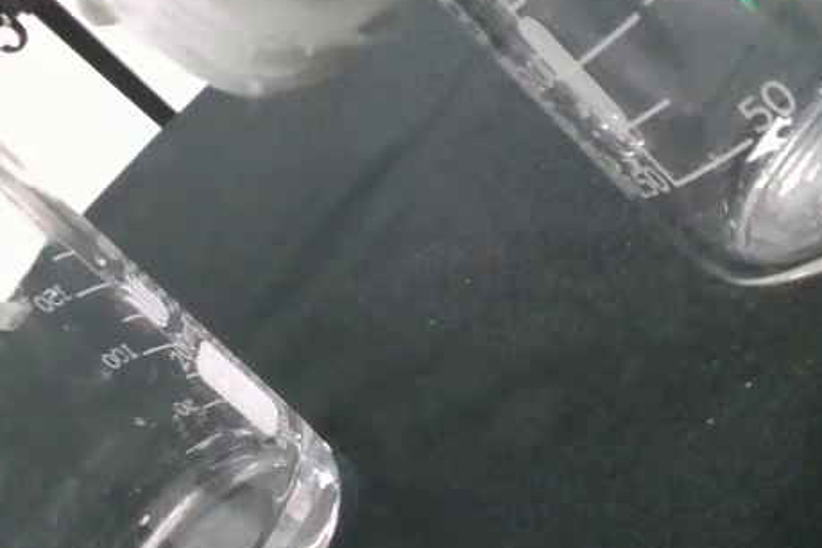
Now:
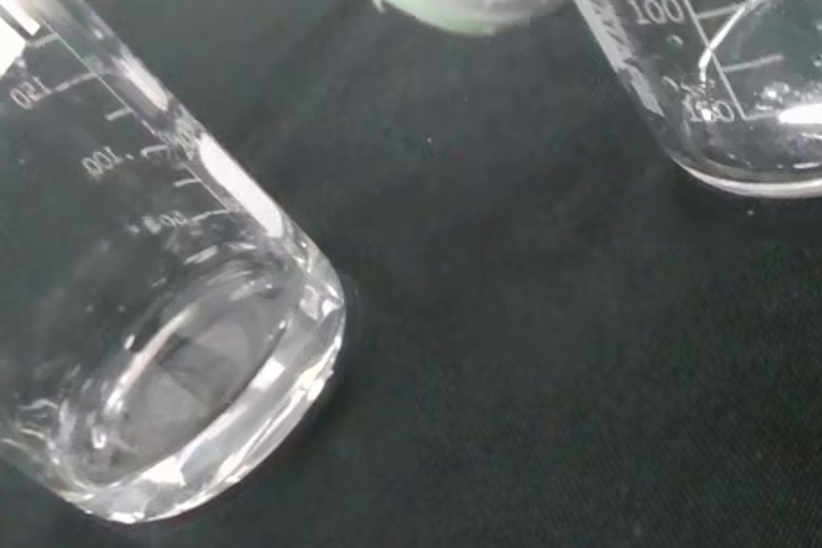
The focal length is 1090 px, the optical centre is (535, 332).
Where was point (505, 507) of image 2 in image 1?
out of view
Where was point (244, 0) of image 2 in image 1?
[284, 162]
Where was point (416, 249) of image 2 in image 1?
[411, 436]
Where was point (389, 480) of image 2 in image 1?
out of view
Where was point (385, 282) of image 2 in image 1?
[381, 467]
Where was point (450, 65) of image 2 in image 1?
[461, 248]
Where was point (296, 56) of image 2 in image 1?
[325, 224]
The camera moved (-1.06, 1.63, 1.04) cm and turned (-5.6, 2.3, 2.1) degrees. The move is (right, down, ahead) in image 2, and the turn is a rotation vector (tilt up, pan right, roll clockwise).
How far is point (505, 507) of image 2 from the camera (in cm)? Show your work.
Match in image 1: out of view, so can't triangulate
Estimated depth ≈ 15.2 cm
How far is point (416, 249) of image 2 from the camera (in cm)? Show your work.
Match in image 1: (411, 436)
Lens distortion: small
Corrected for the turn = (411, 436) rotated by (5.6, -2.3, -2.1) degrees = (369, 335)
Shift in y = 335 - 249 = 86 px
Pixels from centre = 335 - 332 = 3 px
Depth = (focal length × move down - pixels from centre × move ahead) / shift = (1090 × 1.63 - 3 × 1.04) / 86 = (1776.7 - 3.12) / 86 = 1773.58 / 86 = 20.6 cm
